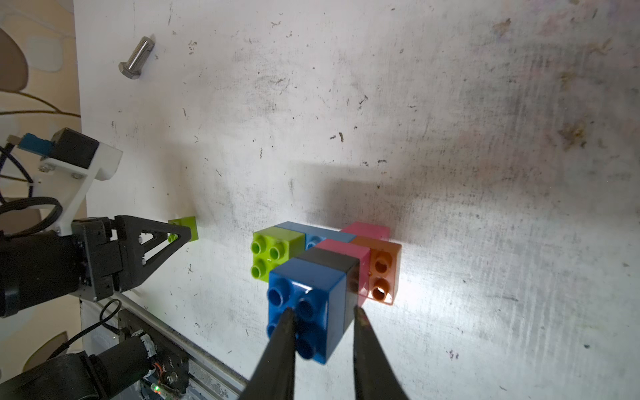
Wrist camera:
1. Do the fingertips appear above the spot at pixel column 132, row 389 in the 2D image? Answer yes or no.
yes
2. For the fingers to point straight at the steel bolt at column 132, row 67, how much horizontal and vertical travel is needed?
293 mm left / 98 mm up
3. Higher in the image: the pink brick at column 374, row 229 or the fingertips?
the pink brick at column 374, row 229
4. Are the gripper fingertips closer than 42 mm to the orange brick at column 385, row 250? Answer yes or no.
no
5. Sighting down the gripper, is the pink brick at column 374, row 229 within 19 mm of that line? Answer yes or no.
no
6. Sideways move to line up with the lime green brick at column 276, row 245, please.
37 mm left
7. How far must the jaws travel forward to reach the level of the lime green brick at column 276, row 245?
about 69 mm
